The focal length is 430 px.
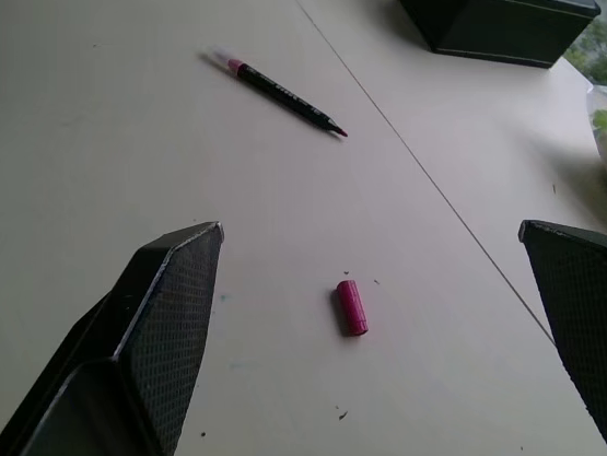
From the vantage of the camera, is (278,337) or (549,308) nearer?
(549,308)

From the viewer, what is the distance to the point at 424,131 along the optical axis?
388 millimetres

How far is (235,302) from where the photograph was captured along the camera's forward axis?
0.770ft

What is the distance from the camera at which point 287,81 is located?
1.203 feet

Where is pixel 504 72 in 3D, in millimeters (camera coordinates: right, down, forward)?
(244, -188, 511)

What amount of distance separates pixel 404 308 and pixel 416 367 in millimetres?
36

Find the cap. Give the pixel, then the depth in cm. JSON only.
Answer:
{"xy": [350, 307], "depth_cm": 24.7}

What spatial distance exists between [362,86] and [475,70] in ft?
0.587

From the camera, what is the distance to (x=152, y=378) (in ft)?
0.215

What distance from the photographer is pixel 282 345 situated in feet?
0.753

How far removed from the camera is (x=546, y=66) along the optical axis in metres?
0.543

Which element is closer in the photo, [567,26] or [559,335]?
[559,335]

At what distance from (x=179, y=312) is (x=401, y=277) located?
0.220 m

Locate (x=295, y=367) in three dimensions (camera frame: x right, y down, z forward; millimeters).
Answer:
(-4, 72, 225)

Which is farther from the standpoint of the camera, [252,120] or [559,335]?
[252,120]

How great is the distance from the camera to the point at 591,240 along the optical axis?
78 millimetres

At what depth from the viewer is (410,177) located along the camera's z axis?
0.345 m

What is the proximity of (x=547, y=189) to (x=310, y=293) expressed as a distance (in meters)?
0.275
